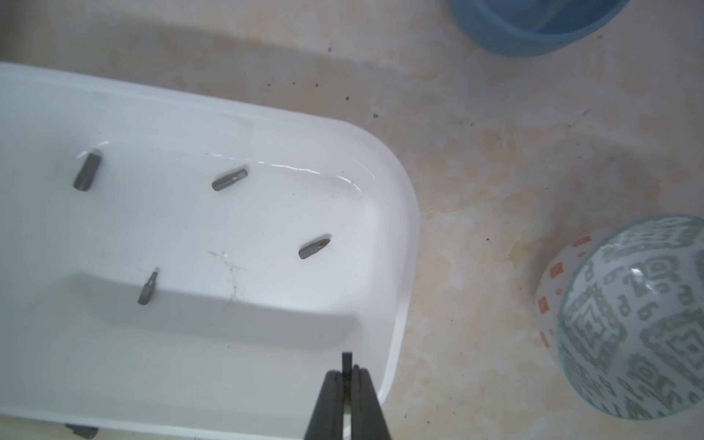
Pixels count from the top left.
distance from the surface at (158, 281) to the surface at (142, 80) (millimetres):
139
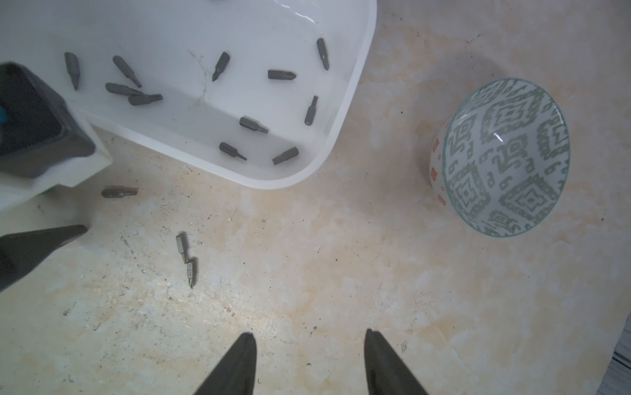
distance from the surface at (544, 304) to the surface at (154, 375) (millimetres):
434
